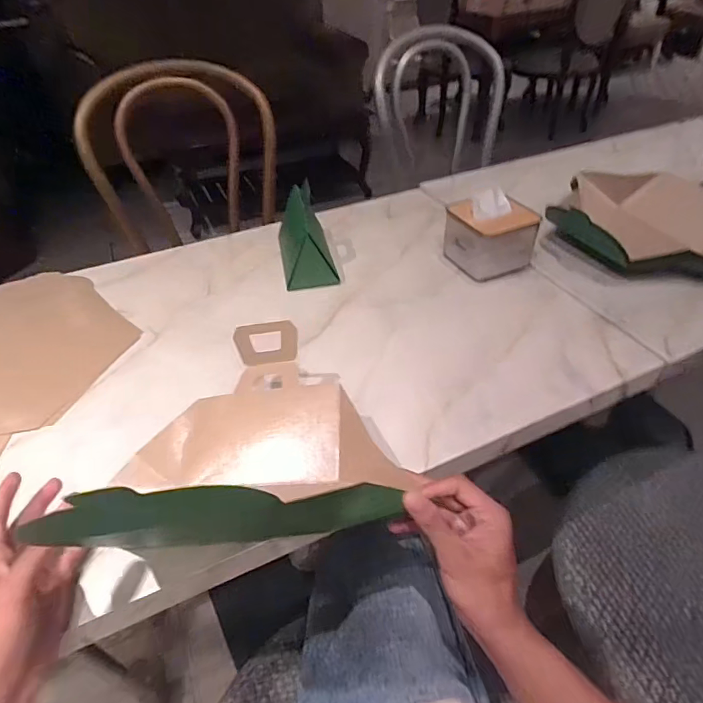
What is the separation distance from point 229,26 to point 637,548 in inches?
107.54

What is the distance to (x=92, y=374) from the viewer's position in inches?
24.26

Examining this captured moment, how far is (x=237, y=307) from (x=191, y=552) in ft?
1.183

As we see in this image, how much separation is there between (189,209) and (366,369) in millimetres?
1974

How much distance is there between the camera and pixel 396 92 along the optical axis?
3.925 ft

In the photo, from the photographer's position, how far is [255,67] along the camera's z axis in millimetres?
2444

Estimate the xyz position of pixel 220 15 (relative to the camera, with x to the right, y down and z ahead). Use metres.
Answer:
(-0.641, -1.648, 2.312)

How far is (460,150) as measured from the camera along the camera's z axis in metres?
1.380

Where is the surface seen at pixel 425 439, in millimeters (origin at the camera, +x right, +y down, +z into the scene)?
(81, 97, 518)

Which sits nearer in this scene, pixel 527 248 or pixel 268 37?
pixel 527 248

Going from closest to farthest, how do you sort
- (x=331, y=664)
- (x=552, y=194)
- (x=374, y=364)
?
(x=331, y=664) < (x=374, y=364) < (x=552, y=194)

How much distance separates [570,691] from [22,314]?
2.615 feet

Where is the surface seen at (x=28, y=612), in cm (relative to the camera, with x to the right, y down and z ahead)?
(-22.8, 18.4, 33.2)

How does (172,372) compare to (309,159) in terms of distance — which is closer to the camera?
(172,372)

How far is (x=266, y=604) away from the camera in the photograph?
1.035m

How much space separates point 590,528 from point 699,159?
2.353 feet

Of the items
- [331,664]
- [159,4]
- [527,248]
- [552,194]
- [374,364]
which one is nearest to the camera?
[331,664]

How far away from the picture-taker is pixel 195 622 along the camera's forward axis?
1.028 metres

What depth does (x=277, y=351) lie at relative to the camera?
0.533 metres

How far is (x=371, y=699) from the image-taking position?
457mm

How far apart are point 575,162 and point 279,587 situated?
112.5 centimetres

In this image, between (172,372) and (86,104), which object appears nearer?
(172,372)

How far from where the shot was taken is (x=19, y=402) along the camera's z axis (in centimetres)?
57.2
